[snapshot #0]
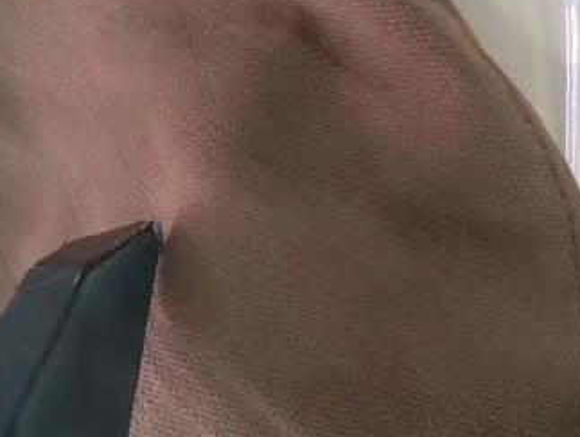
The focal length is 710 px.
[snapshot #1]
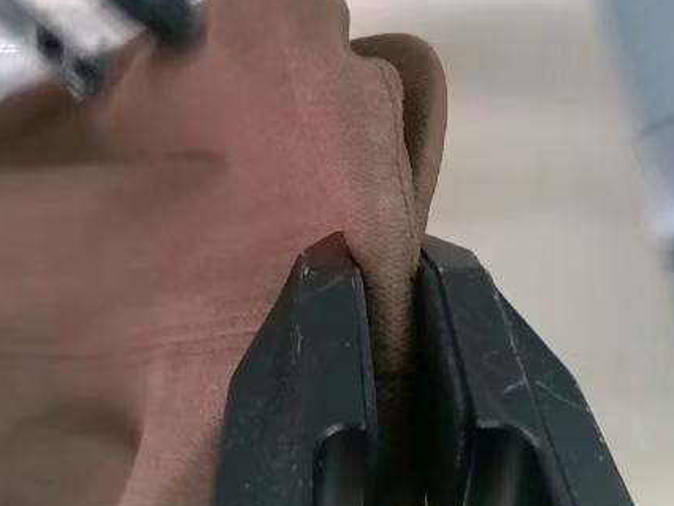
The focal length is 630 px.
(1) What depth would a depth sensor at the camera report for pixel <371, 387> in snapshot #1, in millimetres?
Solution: Roughly 64 millimetres.
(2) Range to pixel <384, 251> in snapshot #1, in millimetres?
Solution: Roughly 81 millimetres.
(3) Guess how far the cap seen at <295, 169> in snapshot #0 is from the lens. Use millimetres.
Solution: Roughly 99 millimetres.
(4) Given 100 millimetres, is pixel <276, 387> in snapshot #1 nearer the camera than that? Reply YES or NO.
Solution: YES.
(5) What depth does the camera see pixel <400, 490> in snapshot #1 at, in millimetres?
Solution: Roughly 72 millimetres.
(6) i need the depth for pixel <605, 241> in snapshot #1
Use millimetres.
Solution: Roughly 204 millimetres.
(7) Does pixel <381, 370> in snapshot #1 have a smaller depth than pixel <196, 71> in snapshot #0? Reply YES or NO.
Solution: YES.
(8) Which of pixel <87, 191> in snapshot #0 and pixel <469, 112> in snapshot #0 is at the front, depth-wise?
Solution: Pixel <469, 112> in snapshot #0.
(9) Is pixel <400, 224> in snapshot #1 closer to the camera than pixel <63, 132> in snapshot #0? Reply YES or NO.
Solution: YES.
